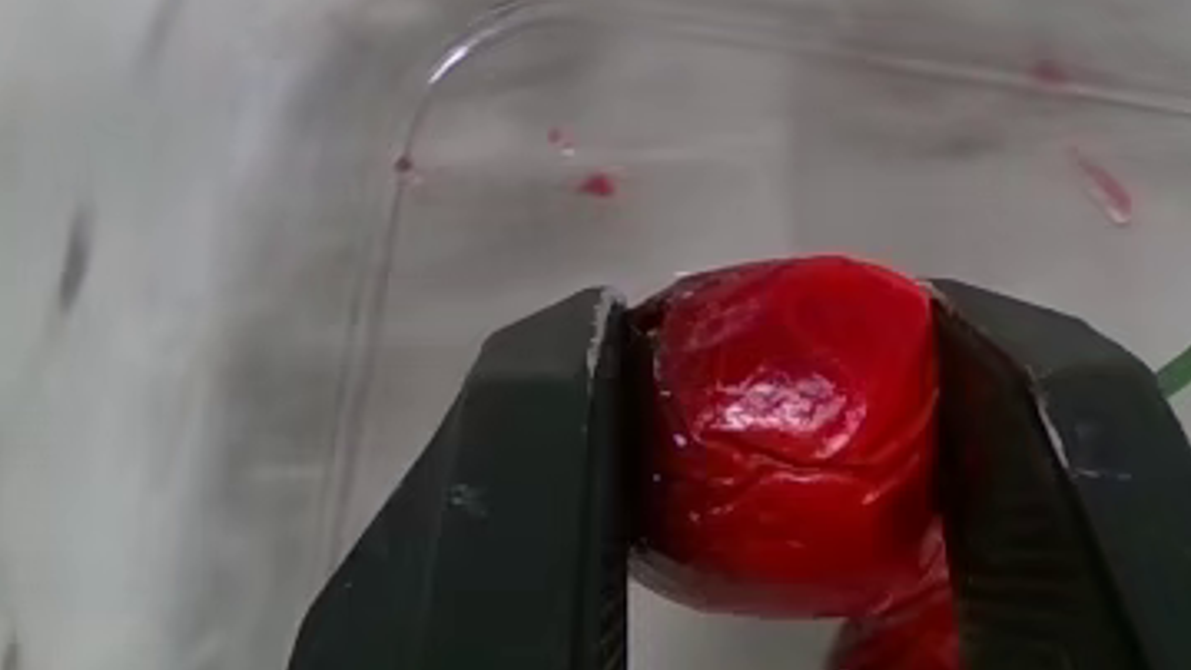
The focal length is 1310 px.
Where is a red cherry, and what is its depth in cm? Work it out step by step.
Pixel: (791, 383)
Endpoints: (786, 260), (786, 615)
Size in the image = 615 - 260 = 355 px
True size ~ 2.4 cm
Depth = focal length * true size / size in the image = 1310 * 2.4 / 355 = 8.9 cm
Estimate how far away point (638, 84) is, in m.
0.131
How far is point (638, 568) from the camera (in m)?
0.091
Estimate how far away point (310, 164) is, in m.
0.132
